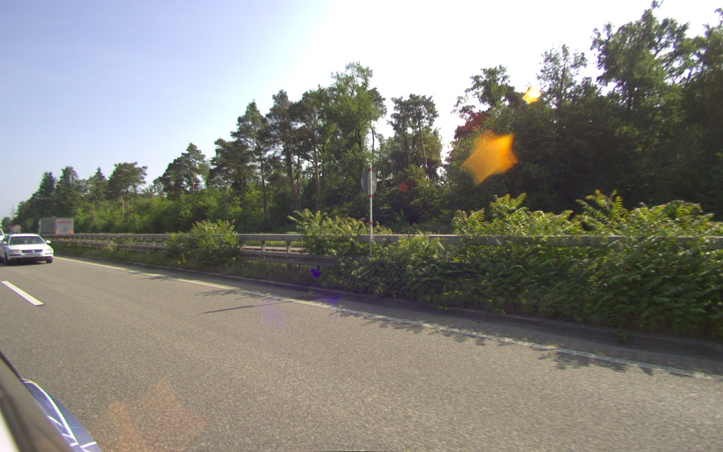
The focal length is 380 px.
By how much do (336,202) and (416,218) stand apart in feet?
32.5

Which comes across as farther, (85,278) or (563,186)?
(563,186)

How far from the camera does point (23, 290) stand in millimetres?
9861

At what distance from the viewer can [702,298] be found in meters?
4.54

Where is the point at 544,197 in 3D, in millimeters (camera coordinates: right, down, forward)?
(16261, -2303, 32357)

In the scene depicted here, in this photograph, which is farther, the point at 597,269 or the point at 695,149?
the point at 695,149

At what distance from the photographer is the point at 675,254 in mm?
4887

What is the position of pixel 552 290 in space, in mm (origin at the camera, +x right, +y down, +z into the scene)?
(3078, 1004, 5871)

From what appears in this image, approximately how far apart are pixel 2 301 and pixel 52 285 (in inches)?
114

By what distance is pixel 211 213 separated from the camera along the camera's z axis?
2545 inches

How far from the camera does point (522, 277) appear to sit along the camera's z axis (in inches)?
242

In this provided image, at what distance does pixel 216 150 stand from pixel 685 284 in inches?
2662

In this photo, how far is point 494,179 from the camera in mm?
35656

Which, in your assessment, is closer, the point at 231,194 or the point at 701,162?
the point at 701,162

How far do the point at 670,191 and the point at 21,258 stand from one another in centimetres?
4258

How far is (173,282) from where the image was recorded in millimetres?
11122

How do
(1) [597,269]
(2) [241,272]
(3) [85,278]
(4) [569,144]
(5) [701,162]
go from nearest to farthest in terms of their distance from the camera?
(1) [597,269] → (2) [241,272] → (3) [85,278] → (5) [701,162] → (4) [569,144]

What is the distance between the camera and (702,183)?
26.2 metres

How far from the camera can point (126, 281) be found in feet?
37.6

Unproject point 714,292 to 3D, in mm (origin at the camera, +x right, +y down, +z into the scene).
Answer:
(4296, 793, 4496)

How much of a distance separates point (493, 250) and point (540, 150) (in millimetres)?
31211

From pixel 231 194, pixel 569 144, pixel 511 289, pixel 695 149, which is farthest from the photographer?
pixel 231 194

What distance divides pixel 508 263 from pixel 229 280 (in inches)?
311
